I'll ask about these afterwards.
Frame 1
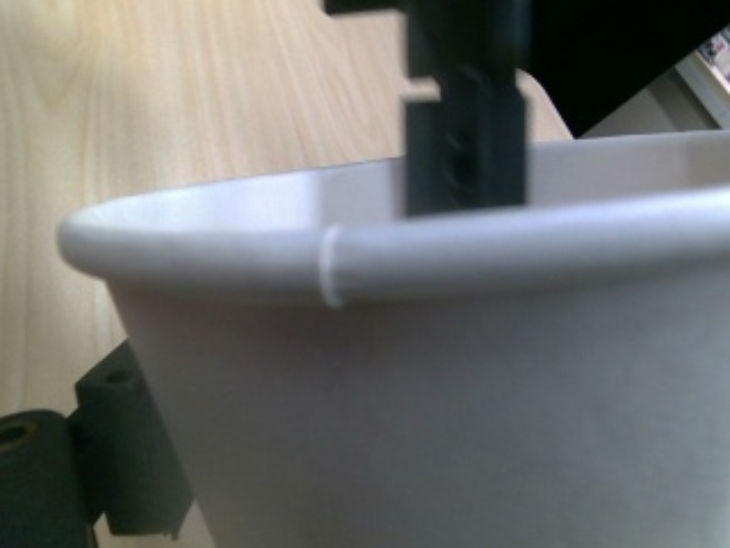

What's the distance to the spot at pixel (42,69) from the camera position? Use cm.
about 22.6 cm
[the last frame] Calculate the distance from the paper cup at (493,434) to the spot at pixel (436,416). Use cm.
about 0.6 cm
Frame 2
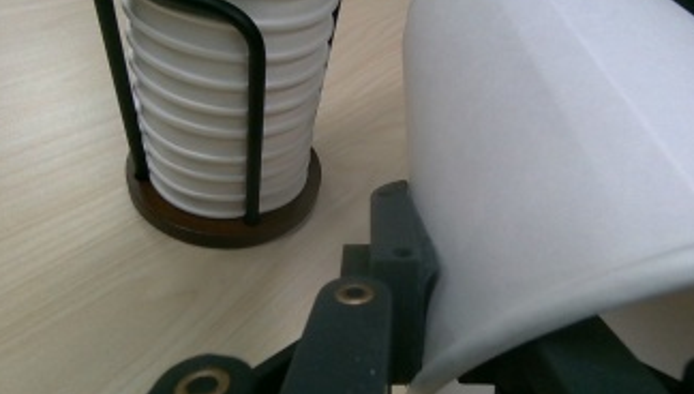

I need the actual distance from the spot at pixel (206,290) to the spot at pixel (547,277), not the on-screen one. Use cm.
about 19.5 cm
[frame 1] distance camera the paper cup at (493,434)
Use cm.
about 4.7 cm
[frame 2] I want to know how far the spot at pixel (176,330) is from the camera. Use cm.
about 21.1 cm
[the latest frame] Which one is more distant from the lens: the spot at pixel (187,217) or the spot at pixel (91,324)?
the spot at pixel (187,217)
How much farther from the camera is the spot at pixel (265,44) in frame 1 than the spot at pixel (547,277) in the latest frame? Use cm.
27.2 cm
